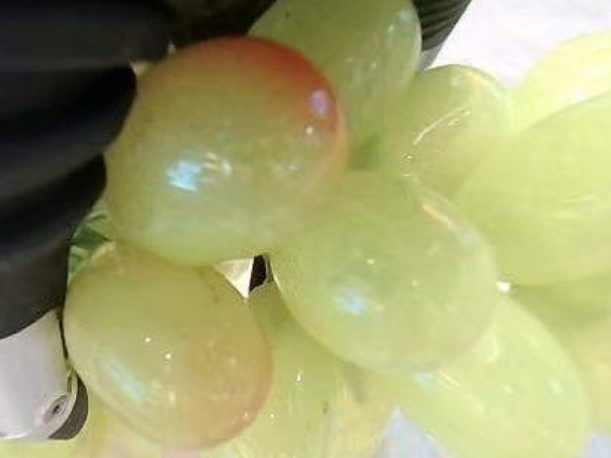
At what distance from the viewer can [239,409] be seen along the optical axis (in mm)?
73

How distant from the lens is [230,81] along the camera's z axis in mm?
66

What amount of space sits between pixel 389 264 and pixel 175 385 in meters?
0.04

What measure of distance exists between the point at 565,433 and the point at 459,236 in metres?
0.04

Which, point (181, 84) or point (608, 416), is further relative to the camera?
point (608, 416)

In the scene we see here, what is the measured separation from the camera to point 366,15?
0.265ft

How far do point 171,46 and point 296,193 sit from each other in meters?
0.03

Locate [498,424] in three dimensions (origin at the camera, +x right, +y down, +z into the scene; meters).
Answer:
(0.034, 0.035, 0.086)

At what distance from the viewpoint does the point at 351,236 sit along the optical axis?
75mm

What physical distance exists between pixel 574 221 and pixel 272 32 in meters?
0.06

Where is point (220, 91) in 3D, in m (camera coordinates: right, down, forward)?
(-0.011, -0.018, 0.065)

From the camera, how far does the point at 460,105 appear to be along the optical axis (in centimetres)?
9.5

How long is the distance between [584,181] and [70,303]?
8.1 cm

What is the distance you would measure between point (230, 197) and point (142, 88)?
2.0cm

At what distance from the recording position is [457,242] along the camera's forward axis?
7.4 cm

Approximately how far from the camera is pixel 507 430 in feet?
0.28

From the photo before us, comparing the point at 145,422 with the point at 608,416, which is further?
the point at 608,416

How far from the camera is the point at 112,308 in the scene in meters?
0.07

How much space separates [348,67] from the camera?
3.16 inches

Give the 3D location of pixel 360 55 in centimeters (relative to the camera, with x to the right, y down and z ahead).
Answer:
(0.8, -2.6, 8.1)
